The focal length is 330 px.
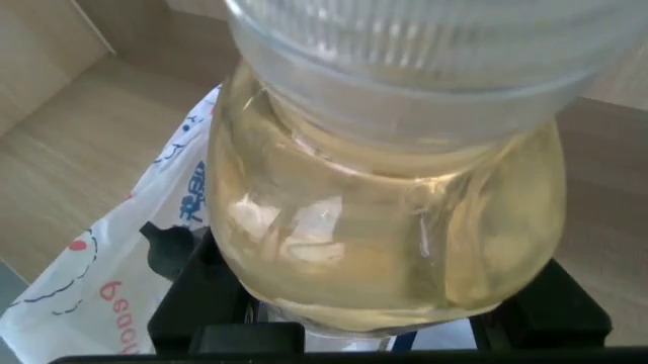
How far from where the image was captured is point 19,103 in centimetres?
50.7

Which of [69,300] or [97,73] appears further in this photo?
[97,73]

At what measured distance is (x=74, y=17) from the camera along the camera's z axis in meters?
0.522

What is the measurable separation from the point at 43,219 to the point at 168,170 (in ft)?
0.793

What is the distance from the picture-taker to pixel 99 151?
466mm

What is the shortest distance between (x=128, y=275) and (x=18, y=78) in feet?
1.417

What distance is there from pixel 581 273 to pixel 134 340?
38.0cm

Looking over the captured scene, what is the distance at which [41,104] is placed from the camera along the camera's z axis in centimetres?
52.9

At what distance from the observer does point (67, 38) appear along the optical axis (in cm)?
52.5

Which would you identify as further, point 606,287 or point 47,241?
point 47,241

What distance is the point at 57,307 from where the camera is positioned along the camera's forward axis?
0.232m

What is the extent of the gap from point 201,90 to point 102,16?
21.8cm

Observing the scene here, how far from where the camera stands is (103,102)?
533mm

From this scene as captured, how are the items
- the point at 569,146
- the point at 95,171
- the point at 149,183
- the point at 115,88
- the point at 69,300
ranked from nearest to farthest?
the point at 69,300 → the point at 149,183 → the point at 569,146 → the point at 95,171 → the point at 115,88

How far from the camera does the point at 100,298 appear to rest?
0.261m

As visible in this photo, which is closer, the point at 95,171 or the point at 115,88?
the point at 95,171

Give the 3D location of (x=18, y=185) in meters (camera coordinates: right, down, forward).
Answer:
(-0.416, 0.006, 0.452)

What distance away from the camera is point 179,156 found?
11.91 inches

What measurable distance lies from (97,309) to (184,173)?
128mm

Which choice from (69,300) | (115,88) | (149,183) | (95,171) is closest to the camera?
(69,300)

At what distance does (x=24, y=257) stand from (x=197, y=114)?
0.928 ft

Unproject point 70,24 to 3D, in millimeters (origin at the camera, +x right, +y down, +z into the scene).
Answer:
(-397, -247, 521)

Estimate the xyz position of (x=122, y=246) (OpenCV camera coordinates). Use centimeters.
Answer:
(-16.4, 5.3, 27.0)
